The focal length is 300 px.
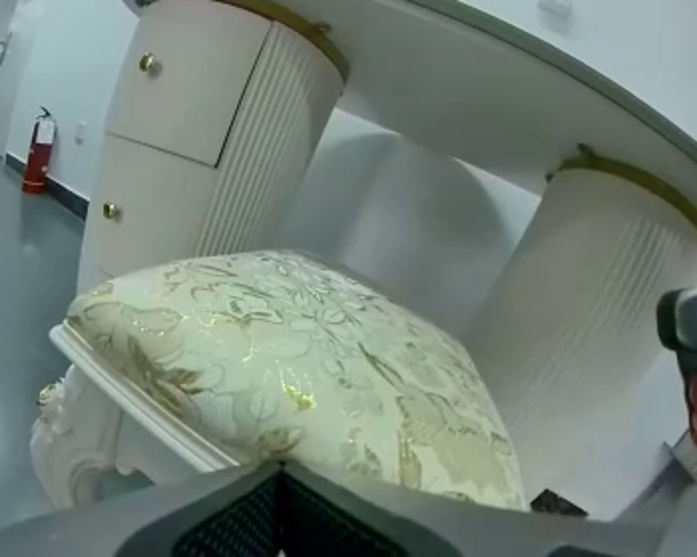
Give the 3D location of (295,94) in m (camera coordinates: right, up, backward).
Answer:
(-0.076, 0.307, -0.462)

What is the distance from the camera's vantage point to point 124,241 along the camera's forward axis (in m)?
0.41

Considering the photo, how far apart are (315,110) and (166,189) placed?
0.30 metres

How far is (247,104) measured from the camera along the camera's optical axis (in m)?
0.41

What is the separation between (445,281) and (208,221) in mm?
668

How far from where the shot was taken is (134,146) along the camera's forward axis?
1.220 ft

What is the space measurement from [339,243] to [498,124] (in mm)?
535

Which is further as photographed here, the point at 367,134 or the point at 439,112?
the point at 367,134

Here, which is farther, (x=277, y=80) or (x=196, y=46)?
(x=277, y=80)

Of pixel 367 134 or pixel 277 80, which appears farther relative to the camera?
pixel 367 134

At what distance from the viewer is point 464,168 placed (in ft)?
2.68

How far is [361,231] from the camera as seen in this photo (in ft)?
2.93

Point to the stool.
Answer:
(301, 367)

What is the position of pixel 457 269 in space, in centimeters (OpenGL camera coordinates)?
(31.0, 2.9, -86.7)

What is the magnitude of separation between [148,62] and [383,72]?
36.5cm

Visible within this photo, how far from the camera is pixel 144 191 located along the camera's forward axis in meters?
0.39

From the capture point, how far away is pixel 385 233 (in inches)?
34.86

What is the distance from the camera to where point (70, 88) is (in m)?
0.99
